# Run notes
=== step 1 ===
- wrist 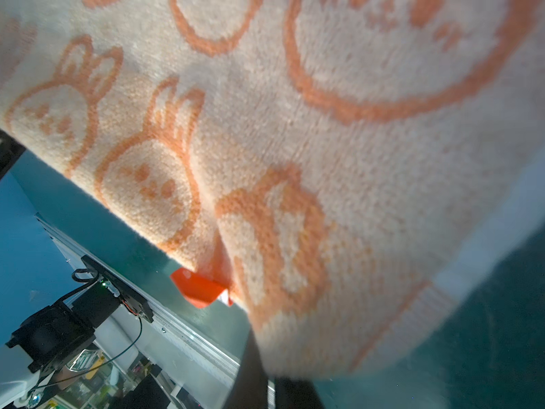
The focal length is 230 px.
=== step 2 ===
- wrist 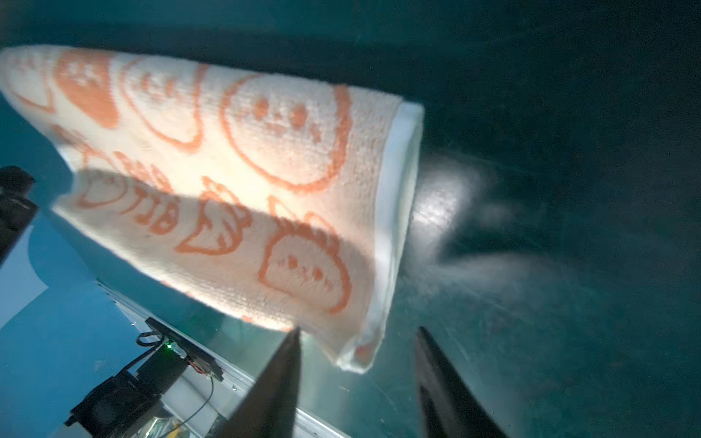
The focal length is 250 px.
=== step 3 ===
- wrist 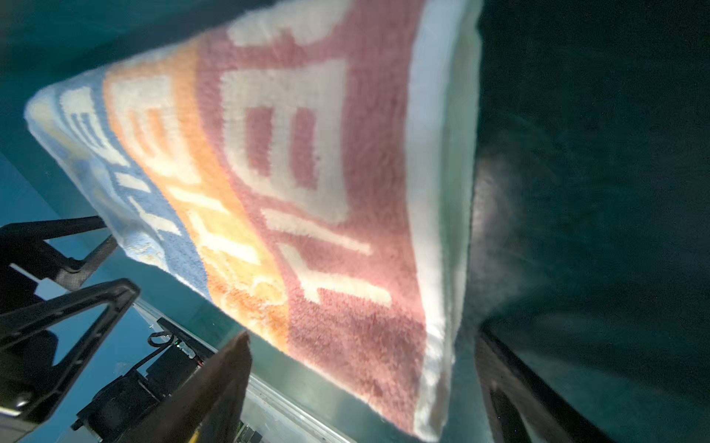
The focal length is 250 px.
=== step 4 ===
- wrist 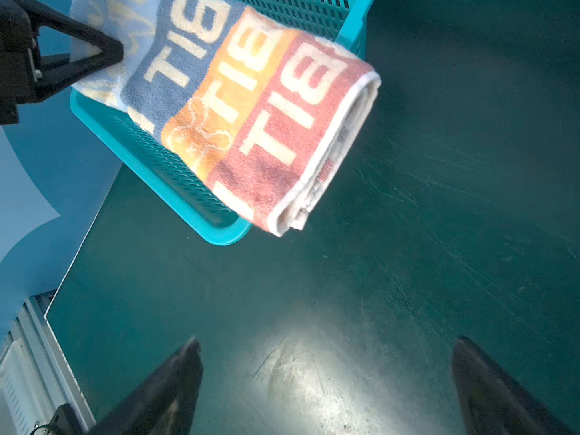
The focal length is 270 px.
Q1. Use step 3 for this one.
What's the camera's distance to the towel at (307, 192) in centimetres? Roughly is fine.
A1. 7

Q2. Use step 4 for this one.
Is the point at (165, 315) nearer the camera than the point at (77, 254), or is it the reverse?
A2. point at (165, 315)

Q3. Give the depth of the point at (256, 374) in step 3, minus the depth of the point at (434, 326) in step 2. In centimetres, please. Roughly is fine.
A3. 21

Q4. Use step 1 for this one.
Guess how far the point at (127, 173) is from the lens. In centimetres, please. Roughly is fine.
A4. 9

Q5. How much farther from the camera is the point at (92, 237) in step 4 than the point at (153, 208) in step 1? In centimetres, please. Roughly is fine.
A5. 41

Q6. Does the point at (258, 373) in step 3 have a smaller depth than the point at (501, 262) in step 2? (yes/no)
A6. No

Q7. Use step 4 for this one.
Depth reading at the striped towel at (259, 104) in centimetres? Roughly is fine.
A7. 22

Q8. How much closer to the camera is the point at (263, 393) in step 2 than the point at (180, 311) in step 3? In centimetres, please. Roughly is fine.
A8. 30

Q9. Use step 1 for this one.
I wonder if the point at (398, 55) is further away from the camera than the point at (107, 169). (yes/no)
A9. No

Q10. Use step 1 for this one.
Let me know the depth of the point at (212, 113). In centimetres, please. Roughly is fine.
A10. 8

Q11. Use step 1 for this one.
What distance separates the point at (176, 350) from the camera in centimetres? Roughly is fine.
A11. 48

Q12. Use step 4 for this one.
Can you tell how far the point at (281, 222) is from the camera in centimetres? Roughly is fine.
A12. 21

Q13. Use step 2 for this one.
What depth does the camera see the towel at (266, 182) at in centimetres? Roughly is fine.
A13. 9

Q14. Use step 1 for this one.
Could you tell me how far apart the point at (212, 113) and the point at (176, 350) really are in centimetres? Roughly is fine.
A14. 54

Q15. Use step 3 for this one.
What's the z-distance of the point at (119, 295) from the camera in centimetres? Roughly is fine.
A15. 16

